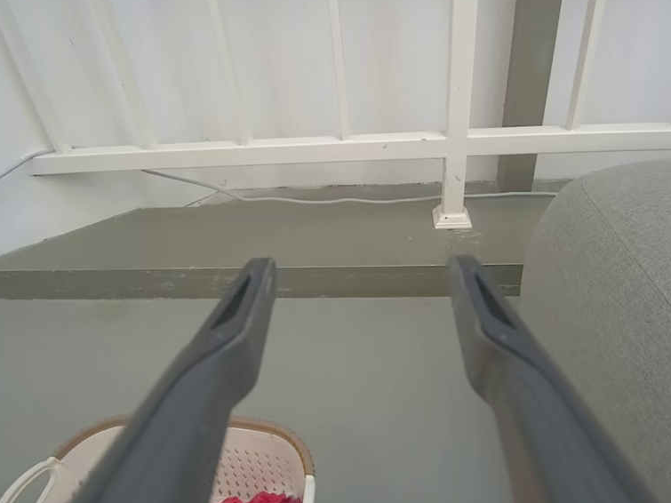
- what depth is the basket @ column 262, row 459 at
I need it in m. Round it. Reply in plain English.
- The basket @ column 262, row 459 sits about 0.49 metres away.
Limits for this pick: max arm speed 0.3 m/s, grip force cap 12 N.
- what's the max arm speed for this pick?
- The max arm speed is 0.3 m/s.
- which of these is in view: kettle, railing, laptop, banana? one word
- Railing
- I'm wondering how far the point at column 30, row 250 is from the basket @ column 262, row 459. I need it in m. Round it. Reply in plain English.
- Approximately 0.77 metres.
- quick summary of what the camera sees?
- Two gray gripper fingers point toward a gray floor and a raised ledge with a white railing, with a light-colored basket at lower left and a gray upholstered piece on the right.
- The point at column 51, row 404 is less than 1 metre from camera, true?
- Yes
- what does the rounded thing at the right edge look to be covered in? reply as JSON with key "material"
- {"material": "fabric"}
